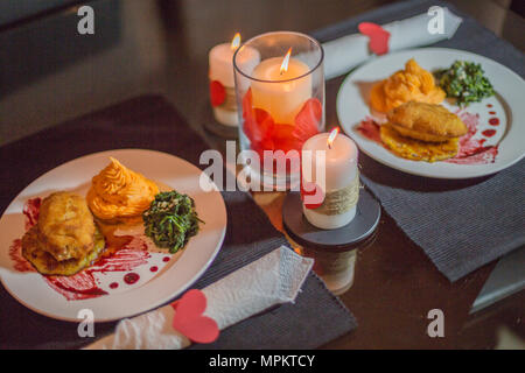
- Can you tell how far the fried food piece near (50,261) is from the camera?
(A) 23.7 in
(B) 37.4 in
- B
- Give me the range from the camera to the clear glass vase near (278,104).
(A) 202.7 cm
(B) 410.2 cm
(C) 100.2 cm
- C
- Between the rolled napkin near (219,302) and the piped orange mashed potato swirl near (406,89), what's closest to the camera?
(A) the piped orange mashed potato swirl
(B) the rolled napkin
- B
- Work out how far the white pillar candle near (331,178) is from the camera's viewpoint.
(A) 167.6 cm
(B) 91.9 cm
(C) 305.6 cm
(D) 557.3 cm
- B
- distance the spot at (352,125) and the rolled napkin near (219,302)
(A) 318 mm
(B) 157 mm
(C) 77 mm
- A
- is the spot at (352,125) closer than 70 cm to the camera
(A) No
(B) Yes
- A
